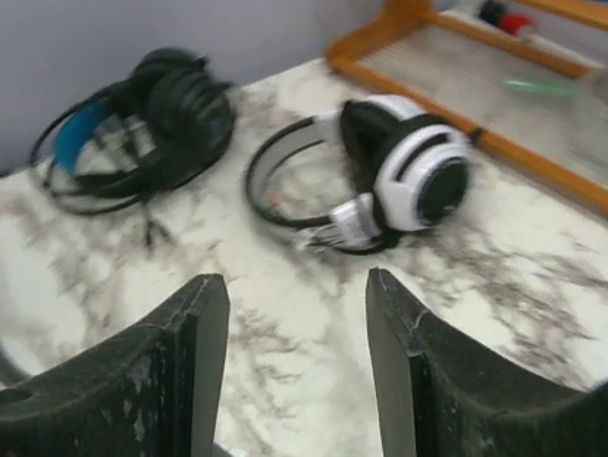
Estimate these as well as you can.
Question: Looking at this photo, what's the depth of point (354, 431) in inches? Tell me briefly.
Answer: 15.9 in, roughly.

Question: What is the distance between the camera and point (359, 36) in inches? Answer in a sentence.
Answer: That's 29.2 in.

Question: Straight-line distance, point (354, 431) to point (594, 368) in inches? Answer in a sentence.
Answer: They're about 7.0 in apart.

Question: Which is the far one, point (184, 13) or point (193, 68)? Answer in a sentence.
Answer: Point (184, 13) is more distant.

